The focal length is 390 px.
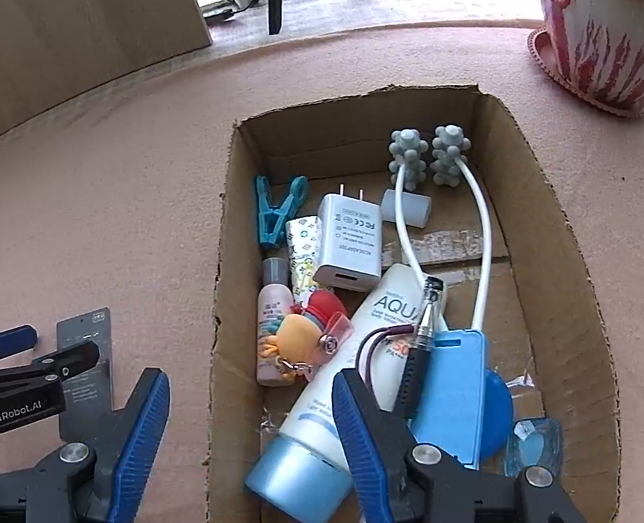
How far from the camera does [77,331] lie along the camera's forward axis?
0.245 meters

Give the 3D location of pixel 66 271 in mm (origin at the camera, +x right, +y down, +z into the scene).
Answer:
(-208, 7, 275)

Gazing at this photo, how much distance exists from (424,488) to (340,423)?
4.1 centimetres

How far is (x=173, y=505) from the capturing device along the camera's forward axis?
0.593ft

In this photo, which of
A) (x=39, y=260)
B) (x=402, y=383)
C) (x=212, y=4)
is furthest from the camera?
(x=212, y=4)

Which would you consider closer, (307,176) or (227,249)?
(227,249)

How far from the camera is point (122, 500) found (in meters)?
0.060

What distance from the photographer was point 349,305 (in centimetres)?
22.4

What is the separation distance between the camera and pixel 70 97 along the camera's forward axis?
0.428m

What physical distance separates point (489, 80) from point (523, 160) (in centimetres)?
16.9

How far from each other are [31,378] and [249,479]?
0.125 m

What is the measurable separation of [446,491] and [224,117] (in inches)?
13.43

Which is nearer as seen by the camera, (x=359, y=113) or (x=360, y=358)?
(x=360, y=358)

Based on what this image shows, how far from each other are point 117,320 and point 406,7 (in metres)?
0.465

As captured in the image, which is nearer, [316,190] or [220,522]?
[220,522]

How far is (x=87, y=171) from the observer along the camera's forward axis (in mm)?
334

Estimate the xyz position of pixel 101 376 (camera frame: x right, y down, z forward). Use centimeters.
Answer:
(-14.4, 7.7, 22.4)

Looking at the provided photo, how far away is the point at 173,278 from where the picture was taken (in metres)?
0.257

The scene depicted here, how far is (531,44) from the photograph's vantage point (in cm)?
32.3

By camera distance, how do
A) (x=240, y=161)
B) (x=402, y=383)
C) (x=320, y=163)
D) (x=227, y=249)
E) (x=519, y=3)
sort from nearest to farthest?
(x=402, y=383) < (x=227, y=249) < (x=240, y=161) < (x=320, y=163) < (x=519, y=3)

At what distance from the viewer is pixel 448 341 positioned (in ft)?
0.554

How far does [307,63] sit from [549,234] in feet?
0.932

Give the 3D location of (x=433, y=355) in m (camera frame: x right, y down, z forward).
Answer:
(0.051, 0.041, 0.169)
